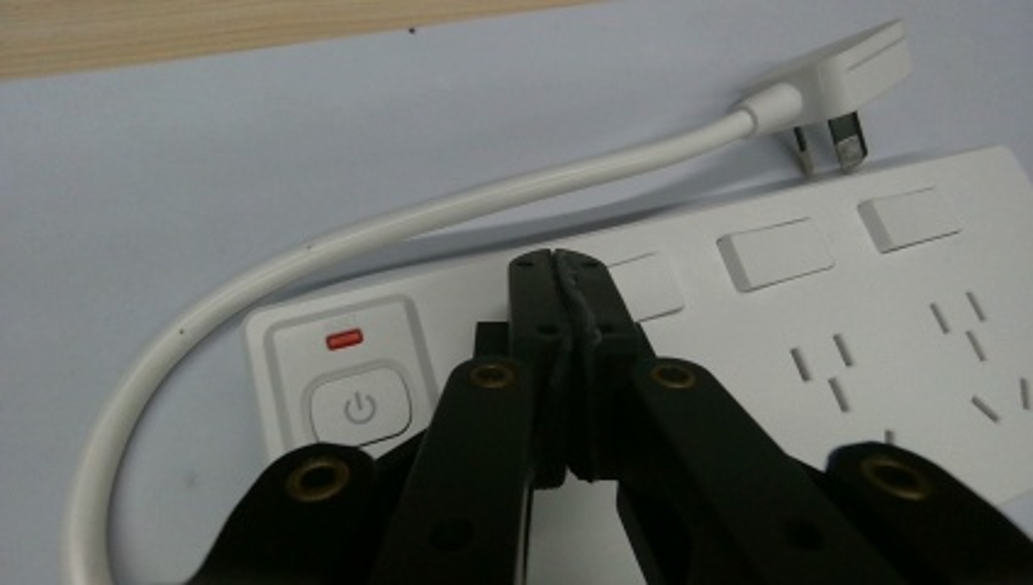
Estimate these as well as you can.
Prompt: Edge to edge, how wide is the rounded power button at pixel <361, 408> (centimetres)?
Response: It measures about 1.8 centimetres.

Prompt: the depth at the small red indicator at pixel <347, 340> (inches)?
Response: Somewhere near 4.0 inches.

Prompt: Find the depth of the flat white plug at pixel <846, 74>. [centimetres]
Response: It's 13.9 centimetres away.

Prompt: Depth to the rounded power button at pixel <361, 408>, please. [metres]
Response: Around 0.098 metres.

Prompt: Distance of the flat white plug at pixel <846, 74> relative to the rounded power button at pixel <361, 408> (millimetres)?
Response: Just about 146 millimetres.

